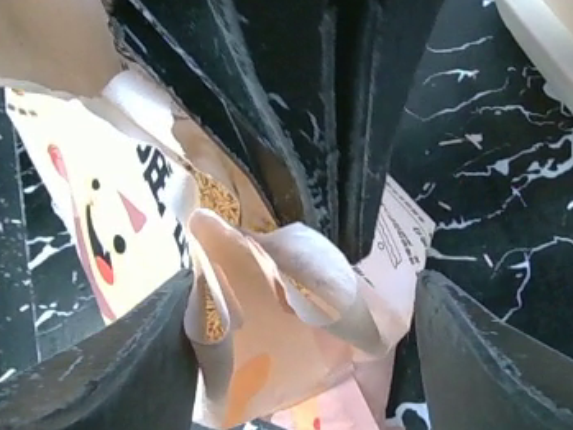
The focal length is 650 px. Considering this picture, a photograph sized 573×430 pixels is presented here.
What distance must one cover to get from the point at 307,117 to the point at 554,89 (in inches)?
9.99

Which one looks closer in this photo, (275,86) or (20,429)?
(20,429)

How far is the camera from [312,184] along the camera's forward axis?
130mm

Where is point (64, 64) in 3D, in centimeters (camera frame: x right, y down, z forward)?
(-5.2, -3.5, 15.4)

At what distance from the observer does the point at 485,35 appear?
0.35 metres

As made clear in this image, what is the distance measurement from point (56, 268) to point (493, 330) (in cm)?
31.0

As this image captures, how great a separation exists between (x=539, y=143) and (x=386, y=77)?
0.23 meters

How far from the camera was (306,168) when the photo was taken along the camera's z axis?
4.96 inches

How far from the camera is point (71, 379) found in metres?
0.09

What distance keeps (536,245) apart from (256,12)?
0.821ft

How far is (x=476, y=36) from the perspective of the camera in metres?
0.35

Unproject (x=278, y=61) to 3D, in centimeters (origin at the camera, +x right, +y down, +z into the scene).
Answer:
(-0.1, -2.5, 10.4)

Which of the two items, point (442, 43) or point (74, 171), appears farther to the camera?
point (442, 43)

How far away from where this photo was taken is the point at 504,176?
32.0 cm

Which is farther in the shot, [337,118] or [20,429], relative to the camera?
[337,118]

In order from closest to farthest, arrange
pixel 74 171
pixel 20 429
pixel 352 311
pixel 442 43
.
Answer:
1. pixel 20 429
2. pixel 352 311
3. pixel 74 171
4. pixel 442 43

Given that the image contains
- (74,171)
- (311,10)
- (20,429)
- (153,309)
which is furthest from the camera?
(74,171)

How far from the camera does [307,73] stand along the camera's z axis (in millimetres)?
109

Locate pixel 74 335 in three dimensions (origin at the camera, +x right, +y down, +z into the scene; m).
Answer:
(-0.114, 0.065, 0.352)

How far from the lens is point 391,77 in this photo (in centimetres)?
12.0

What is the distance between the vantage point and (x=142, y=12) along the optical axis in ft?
0.43

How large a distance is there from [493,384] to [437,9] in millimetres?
66

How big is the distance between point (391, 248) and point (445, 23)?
0.629 feet
